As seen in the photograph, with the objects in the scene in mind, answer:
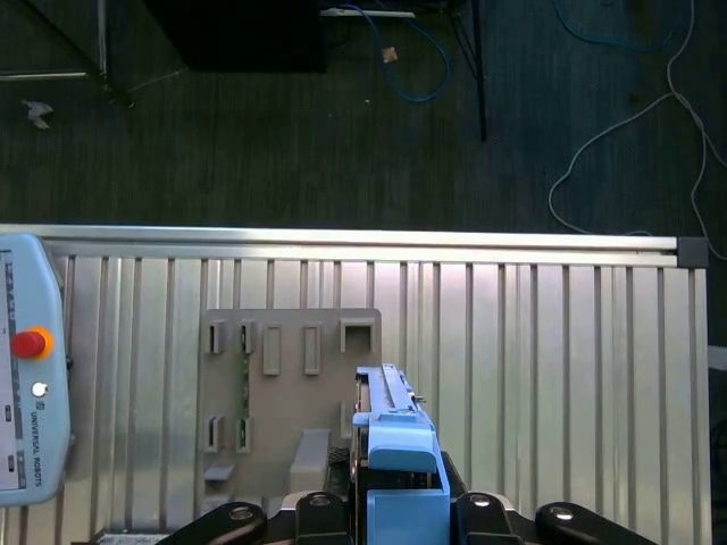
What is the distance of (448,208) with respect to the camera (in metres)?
1.394

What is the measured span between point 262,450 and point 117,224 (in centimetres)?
111.9

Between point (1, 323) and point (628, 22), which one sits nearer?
point (1, 323)

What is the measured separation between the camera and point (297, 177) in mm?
1386

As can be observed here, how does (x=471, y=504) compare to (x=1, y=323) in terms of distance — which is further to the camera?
(x=1, y=323)

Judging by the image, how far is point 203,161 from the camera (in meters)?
1.380

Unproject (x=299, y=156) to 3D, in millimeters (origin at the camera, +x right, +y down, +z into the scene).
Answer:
(-201, -378, 1390)

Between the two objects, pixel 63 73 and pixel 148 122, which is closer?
pixel 63 73

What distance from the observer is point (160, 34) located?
1399 millimetres

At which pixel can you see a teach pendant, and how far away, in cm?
(25, 387), 48.2 cm

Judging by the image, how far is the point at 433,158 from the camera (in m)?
1.403

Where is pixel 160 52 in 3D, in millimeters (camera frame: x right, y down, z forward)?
(-639, -708, 1396)

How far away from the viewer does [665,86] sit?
1.445m

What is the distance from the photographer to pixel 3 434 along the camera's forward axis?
1.592 ft

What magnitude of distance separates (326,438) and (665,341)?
42.7cm

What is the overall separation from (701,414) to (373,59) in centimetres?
128.4

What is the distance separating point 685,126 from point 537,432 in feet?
4.595

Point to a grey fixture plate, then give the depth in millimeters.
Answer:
(285,397), 519 millimeters

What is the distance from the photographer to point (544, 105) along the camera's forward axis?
1.427 metres

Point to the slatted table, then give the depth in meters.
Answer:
[568, 376], 0.542 meters
